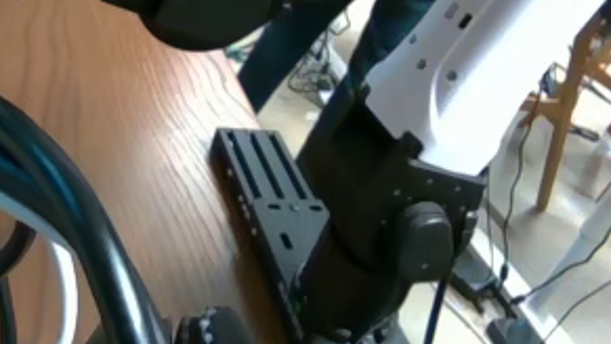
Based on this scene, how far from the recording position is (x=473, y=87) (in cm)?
34.2

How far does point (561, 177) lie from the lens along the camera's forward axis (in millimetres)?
2536

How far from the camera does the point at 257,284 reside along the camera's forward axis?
1.618 feet

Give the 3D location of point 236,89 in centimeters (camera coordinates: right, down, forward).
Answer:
(-7.3, -8.6, 70.1)

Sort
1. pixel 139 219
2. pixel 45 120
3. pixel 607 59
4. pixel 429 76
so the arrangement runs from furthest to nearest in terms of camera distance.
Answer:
pixel 607 59 > pixel 45 120 > pixel 139 219 > pixel 429 76

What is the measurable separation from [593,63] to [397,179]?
7.782ft

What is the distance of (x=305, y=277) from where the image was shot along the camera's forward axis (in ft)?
1.459

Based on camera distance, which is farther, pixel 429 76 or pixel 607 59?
pixel 607 59

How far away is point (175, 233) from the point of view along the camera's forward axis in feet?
1.649

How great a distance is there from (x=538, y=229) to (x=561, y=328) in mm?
452

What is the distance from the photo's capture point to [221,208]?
543 millimetres

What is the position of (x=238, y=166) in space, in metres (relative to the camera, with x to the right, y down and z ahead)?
(-0.056, -0.005, 0.561)

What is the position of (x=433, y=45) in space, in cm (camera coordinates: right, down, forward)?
(6.1, -6.3, 35.1)

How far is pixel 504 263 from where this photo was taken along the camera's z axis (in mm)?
1972

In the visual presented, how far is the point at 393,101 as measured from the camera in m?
0.362

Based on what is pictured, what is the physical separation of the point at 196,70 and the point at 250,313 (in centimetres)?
32.0

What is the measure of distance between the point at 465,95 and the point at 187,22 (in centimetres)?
17.0

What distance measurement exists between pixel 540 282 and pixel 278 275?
1664mm

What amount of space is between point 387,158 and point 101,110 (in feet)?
1.061

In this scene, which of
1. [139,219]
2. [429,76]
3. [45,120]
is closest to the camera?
[429,76]

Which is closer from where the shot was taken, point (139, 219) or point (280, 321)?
point (280, 321)

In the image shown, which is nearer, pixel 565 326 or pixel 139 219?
pixel 139 219

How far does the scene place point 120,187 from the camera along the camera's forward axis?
0.520m
